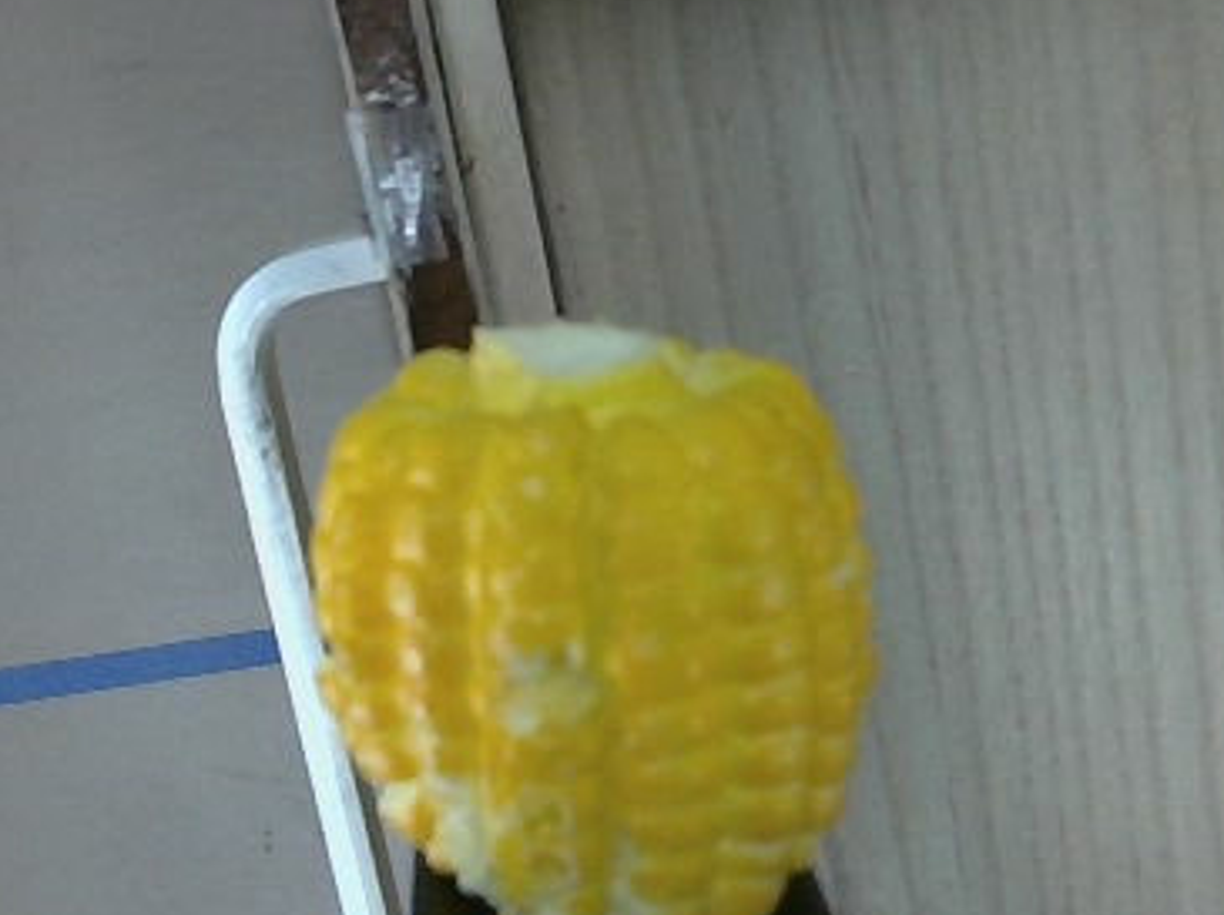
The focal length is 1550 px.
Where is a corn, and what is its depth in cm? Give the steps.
Pixel: (591, 571)
Endpoints: (349, 744), (861, 711)
Apparent span = sqrt((861 - 349)^2 + (744 - 711)^2) = 513 px
Real span ≈ 4.2 cm
Depth = focal length * real span / apparent span = 1550 * 4.2 / 513 = 12.7 cm
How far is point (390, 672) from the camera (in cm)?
12.5
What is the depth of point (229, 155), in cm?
38.6
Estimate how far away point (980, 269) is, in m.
0.27
